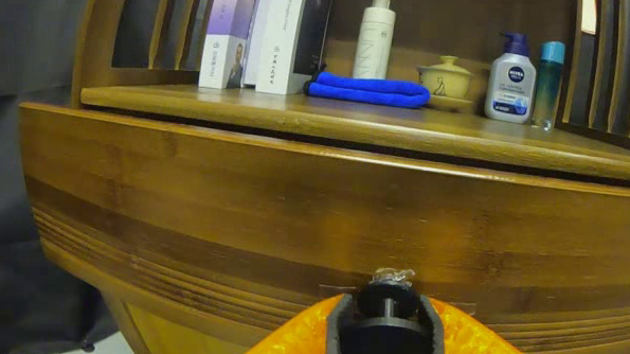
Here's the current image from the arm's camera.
Distance from the drawer @ (387, 233) to the spot at (607, 42)? No need to be exact. Not visible? Then just say 'unknown'.
436mm
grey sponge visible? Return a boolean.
False
Give me the range from the camera to the spot at (154, 275). No need to be exact.
203mm
Give the pixel coordinates of a blue cap. Not visible? Then just say 'unknown'.
(510, 82)
